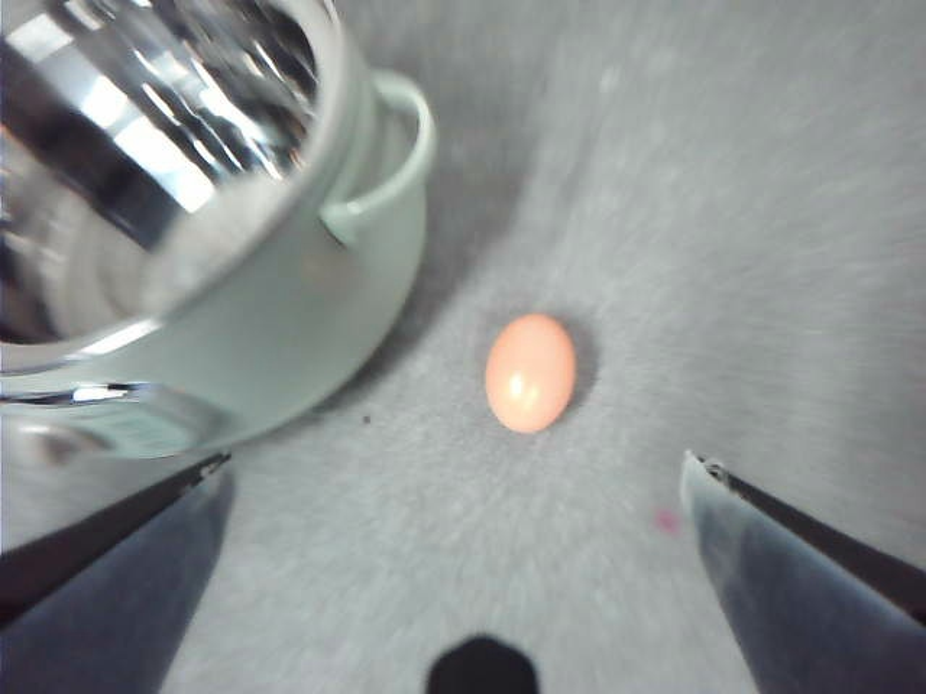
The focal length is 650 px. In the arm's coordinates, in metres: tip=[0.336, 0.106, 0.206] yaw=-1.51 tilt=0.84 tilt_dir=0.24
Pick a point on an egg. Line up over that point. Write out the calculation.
Egg: pixel (530, 373)
Spot straight below the gripper: (551, 578)
Offset right in the picture ~ -0.003 m
Offset up in the picture ~ 0.085 m
Picture right, in the arm's axes = (cos(yaw), sin(yaw)) = (cos(-1.51), sin(-1.51)) = (0.061, -0.998)
Picture up, in the arm's axes = (-sin(yaw), cos(yaw)) = (0.998, 0.061)
Move = offset right * picture right + offset up * picture up = -0.003 * (0.061, -0.998) + 0.085 * (0.998, 0.061) = (0.085, 0.008) m
Target = tip + move = (0.336, 0.106) + (0.085, 0.008) = (0.421, 0.114) m
Distance to move = sqrt(0.085**2 + 0.008**2) = 0.085 m
Lined up before moving (within 0.02 m)? 0.085 >= 0.02, so no
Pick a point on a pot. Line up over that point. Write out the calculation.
Pot: pixel (187, 217)
Spot straight below the gripper: (551, 578)
Offset right in the picture ~ -0.211 m
Offset up in the picture ~ 0.209 m
Picture right, in the arm's axes = (cos(yaw), sin(yaw)) = (cos(-1.51), sin(-1.51)) = (0.061, -0.998)
Picture up, in the arm's axes = (-sin(yaw), cos(yaw)) = (0.998, 0.061)
Move = offset right * picture right + offset up * picture up = -0.211 * (0.061, -0.998) + 0.209 * (0.998, 0.061) = (0.196, 0.223) m
Target = tip + move = (0.336, 0.106) + (0.196, 0.223) = (0.532, 0.329) m
Distance to move = sqrt(0.196**2 + 0.223**2) = 0.297 m
Lined up before moving (within 0.02 m)? 0.297 >= 0.02, so no
